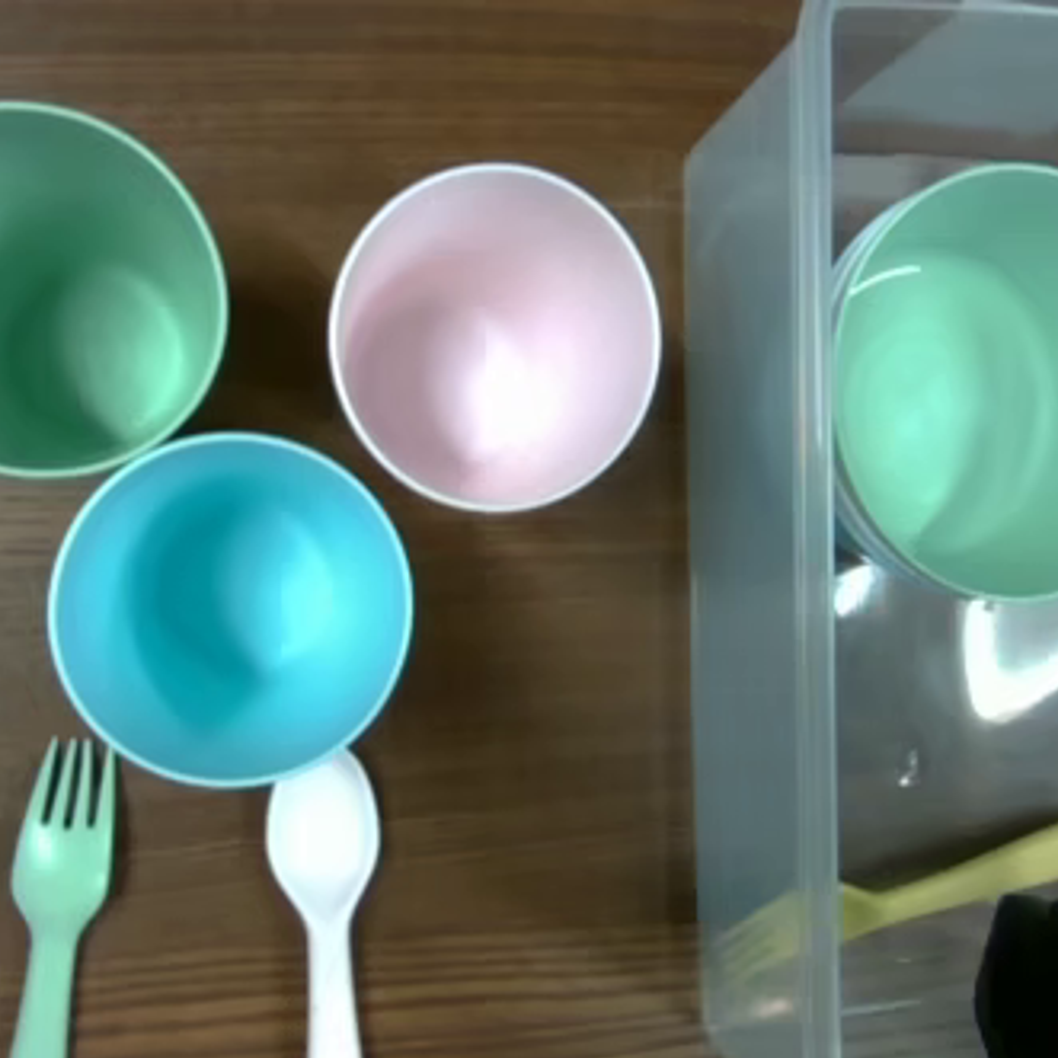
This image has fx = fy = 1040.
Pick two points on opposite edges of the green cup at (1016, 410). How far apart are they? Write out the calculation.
True size ≈ 11.8 cm
Endpoints: (1016, 164), (1016, 599)
Size in pixels = 599 - 164 = 435 px
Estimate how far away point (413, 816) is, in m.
0.319
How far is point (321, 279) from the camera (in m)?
0.304
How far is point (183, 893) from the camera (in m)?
0.305
